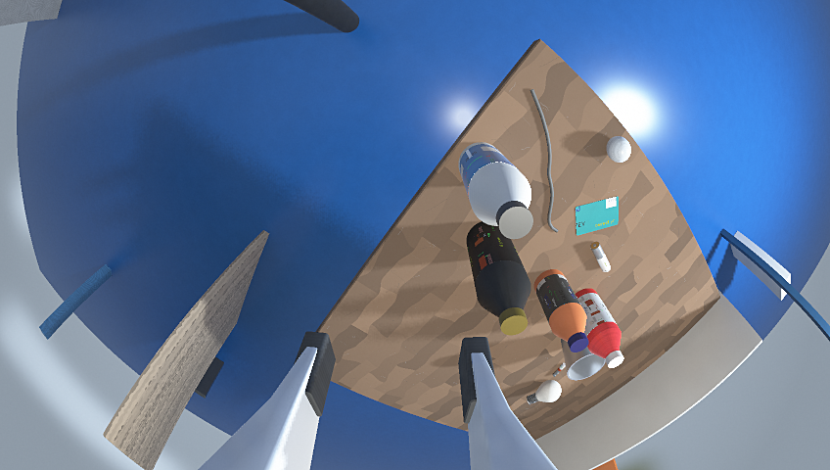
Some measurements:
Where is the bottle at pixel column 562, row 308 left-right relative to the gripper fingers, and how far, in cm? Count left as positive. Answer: -22.5
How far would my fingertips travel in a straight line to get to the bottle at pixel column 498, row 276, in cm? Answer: 23.0
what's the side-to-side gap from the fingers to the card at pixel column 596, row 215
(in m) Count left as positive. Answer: -0.304
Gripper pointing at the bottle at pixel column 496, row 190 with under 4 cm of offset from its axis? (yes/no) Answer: no
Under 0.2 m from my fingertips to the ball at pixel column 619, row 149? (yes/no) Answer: no
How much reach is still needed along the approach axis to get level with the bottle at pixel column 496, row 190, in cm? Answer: 16.5
